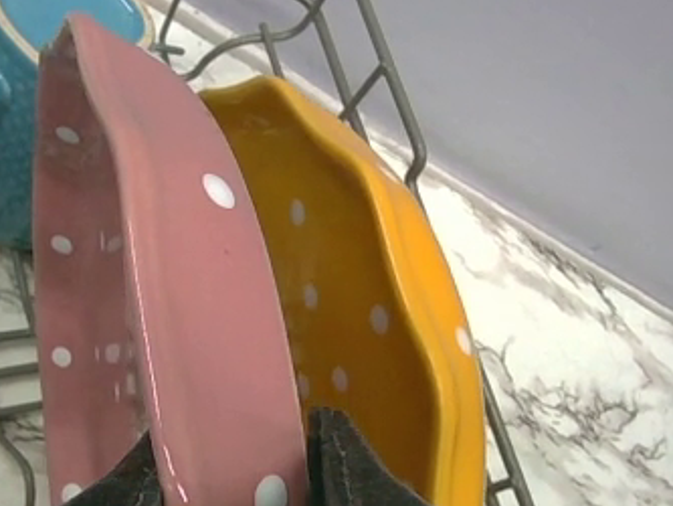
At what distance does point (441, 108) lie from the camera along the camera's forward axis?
456 mm

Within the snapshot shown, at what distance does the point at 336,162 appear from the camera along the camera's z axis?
19.3 centimetres

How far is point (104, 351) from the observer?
10.05 inches

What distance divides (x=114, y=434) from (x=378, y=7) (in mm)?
263

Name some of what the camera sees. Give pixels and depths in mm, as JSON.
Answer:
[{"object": "pink dotted plate", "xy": [172, 363], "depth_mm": 106}]

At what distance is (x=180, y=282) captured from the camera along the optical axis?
111 millimetres

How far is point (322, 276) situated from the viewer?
22.6 cm

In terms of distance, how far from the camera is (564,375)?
1.484 feet

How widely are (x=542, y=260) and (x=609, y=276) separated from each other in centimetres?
5.3

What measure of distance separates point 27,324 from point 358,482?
259 mm

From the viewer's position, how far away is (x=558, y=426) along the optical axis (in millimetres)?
434

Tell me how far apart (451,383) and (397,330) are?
2.1 cm

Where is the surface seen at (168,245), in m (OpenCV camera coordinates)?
(-0.024, -0.001, 0.112)

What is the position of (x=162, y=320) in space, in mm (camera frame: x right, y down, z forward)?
(-24, 9, 107)

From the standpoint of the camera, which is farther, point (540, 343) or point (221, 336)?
point (540, 343)

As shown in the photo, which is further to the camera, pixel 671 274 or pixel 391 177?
pixel 671 274

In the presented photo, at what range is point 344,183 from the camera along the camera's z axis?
0.201 meters

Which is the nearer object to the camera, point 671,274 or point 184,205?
point 184,205
